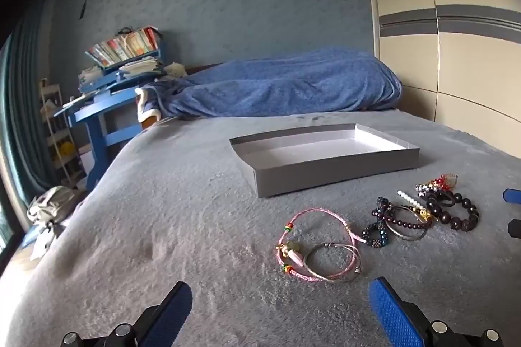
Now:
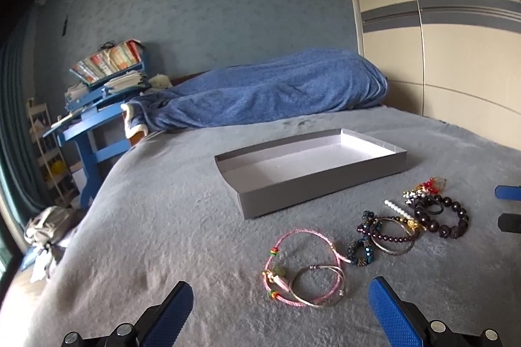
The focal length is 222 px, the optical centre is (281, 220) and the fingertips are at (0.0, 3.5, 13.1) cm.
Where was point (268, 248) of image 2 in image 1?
[282, 225]
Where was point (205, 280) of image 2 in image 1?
[215, 252]
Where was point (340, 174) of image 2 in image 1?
[355, 161]
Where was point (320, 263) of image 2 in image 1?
[335, 242]
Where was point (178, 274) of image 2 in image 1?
[186, 246]
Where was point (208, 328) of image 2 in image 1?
[215, 299]
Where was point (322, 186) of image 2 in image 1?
[338, 172]
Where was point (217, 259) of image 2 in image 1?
[229, 233]
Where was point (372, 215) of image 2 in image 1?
[386, 201]
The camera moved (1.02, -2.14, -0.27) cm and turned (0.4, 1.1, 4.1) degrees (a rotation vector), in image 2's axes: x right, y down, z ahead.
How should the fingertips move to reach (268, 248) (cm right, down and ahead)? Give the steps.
In image 1: (282, 225)
Lens distortion: small
With the camera's turn undone = (282, 225) rotated by (-0.4, -1.1, -4.1) degrees = (278, 227)
Shift in y = 227 - 248 = -21 px
Pixels from centre = 227 - 220 = 7 px
Depth = (focal length * move down - pixels from centre * move ahead) / shift = (222 * (-2.14) - 7 * (-0.27)) / (-21) = (-475.08 - (-1.89)) / (-21) = -473.19 / (-21) = 22.5 cm
Right of the camera = (x - centre x) * depth / focal length = (268 - 281) * 22.5 / 222 = -1.3 cm
Down from the camera = (y - centre y) * depth / focal length = (248 - 220) * 22.5 / 222 = 2.8 cm
Offset = (right, down, depth) - fingertips = (-1.3, 2.8, 22.5) - (0.0, 3.5, 13.1) = (-1.3, -0.7, 9.4) cm
If I closed now, would that point be between the fingertips? no
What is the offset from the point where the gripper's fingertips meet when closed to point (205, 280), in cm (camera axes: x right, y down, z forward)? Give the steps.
In image 1: (215, 252)
Lens distortion: too large to triangulate
Depth by eye ~ 19.0 cm
Right of the camera ~ -7.0 cm
Down from the camera ~ 5.4 cm
Offset = (right, down, depth) - fingertips = (-7.0, 5.4, 19.0) - (0.0, 3.5, 13.1) = (-7.0, 1.9, 5.9) cm
If I closed now, would that point be between the fingertips? no
